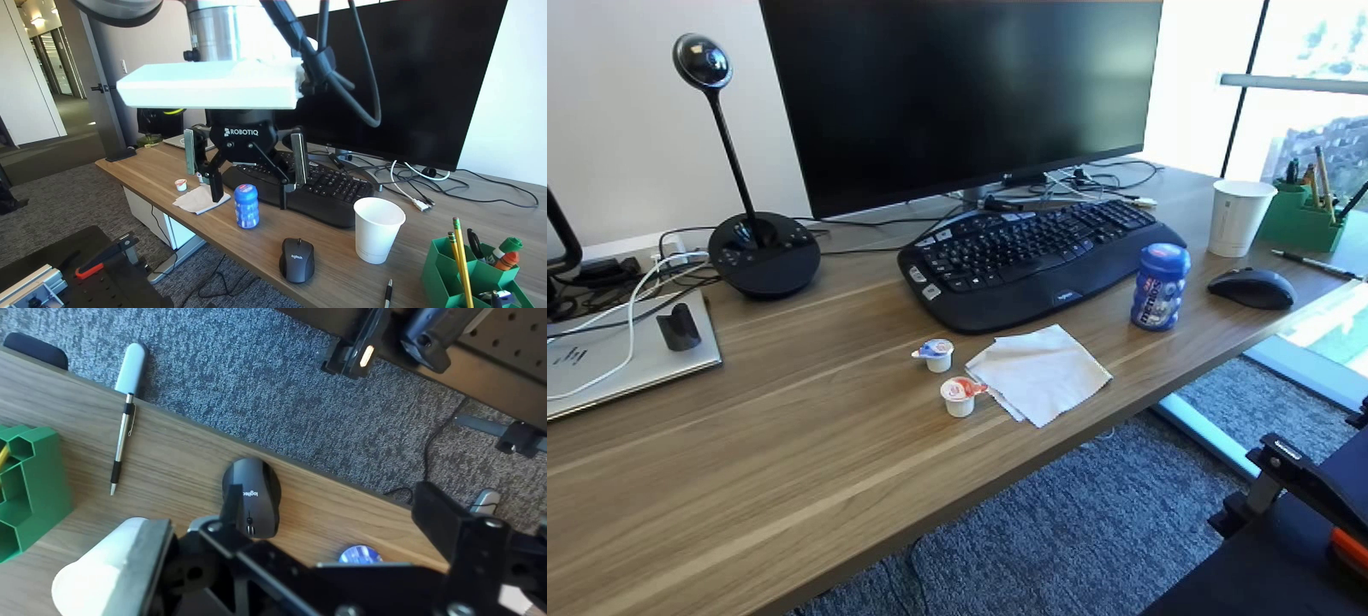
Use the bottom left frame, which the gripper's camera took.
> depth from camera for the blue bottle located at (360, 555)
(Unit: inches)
14.8 in
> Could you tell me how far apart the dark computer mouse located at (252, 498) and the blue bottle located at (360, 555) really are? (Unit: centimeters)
15.1 cm
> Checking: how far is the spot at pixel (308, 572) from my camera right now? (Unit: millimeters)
85 mm
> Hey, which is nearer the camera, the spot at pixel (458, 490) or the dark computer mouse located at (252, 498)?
the dark computer mouse located at (252, 498)
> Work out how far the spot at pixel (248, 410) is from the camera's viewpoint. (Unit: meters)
1.075 m
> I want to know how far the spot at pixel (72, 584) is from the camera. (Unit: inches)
12.4 in
